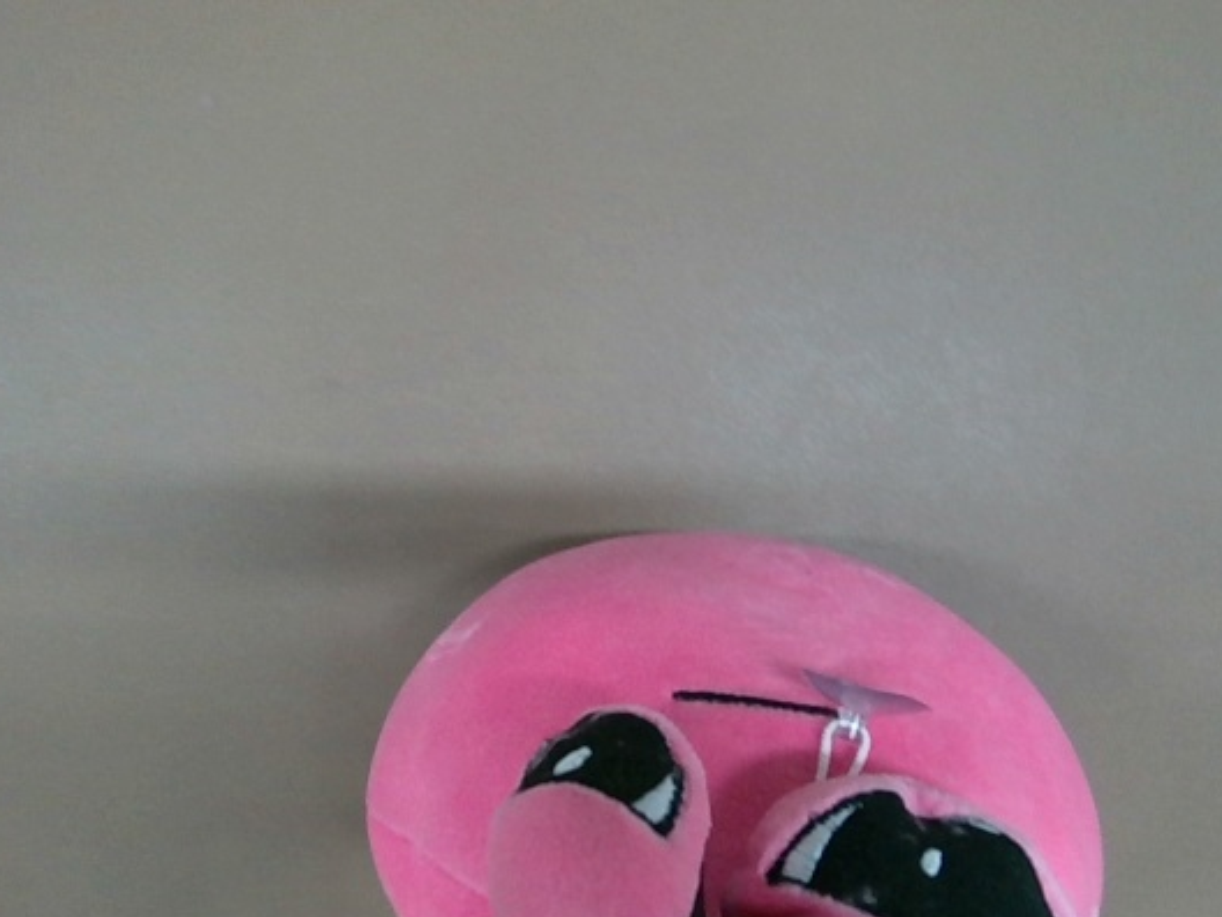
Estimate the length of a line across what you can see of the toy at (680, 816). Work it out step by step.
Physical size ≈ 17.1 cm
Opposite edges: (372, 843), (1085, 781)
Apparent size = √((1085 - 372)² + (843 - 781)²) = 716 px
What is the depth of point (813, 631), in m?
0.197
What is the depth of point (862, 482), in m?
0.292
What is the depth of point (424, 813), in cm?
20.1
